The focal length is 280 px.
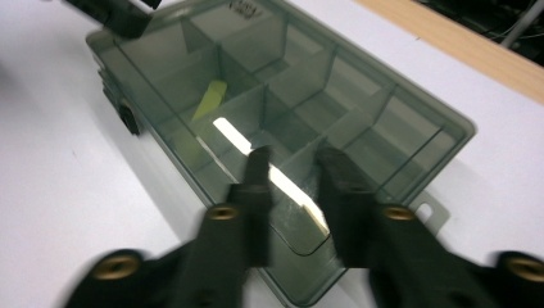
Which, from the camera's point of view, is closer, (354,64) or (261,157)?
(261,157)

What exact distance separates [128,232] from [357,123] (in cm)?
14.7

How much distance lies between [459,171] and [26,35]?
364 mm

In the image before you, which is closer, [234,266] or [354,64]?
[234,266]

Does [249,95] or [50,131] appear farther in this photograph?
[50,131]

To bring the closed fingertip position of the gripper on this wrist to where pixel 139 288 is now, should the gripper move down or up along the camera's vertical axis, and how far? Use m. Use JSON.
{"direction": "down", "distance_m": 0.020}

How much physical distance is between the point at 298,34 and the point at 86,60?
0.17 metres

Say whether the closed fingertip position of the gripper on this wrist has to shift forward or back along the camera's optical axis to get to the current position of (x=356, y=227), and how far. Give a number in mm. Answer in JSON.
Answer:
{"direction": "back", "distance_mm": 35}

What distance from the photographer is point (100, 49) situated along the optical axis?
0.565 ft

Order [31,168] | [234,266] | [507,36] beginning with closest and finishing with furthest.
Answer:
[234,266] < [31,168] < [507,36]

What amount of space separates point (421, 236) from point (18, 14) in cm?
36.2

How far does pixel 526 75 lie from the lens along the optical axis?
282 millimetres

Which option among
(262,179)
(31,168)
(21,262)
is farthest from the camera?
(31,168)

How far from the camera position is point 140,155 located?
182 mm

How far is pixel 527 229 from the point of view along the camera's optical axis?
167mm

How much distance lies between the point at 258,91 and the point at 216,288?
0.13 m

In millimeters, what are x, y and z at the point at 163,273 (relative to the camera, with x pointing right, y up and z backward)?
(-24, -27, -62)

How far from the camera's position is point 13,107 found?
0.20m

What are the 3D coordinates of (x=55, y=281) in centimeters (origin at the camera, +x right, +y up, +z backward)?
(-10.8, -6.4, -13.9)

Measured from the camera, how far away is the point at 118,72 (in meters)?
0.16

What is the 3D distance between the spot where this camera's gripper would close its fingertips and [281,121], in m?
0.09

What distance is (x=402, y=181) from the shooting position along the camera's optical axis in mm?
178

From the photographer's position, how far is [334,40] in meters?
0.19

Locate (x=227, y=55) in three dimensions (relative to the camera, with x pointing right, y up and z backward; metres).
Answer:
(-0.028, 0.062, -0.177)

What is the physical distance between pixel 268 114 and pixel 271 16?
0.303ft

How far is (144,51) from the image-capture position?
0.647 feet

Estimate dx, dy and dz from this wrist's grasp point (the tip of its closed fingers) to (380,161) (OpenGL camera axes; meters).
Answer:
(0.064, 0.002, -0.074)
